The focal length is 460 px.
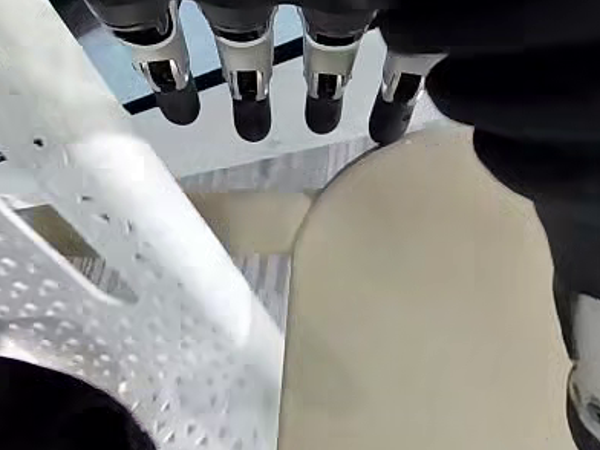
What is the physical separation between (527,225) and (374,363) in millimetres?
47

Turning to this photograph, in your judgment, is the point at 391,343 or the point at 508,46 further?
the point at 391,343

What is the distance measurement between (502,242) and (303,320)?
0.050 meters

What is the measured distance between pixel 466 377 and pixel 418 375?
11 millimetres

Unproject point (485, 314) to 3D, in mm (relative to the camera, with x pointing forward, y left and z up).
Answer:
(104, -42, -20)

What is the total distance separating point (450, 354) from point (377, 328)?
0.057 feet

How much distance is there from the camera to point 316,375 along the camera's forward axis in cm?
11.3

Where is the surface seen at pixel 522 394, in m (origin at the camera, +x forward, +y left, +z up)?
(0.102, -0.049, -0.037)

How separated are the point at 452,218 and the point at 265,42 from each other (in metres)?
0.061

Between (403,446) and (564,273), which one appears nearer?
(564,273)

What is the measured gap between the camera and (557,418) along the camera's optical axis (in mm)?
101

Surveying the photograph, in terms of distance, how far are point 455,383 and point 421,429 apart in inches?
0.50

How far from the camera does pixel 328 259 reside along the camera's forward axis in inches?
4.41

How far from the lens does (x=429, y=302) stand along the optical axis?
0.349 ft

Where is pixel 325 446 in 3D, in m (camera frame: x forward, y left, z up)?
(0.111, -0.006, -0.051)

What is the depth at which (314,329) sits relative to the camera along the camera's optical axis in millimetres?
113

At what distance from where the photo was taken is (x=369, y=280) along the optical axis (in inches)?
4.30

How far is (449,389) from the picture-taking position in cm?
10.5

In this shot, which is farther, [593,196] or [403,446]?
[403,446]

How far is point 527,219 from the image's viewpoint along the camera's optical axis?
0.097 m

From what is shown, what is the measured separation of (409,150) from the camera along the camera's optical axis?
104 millimetres
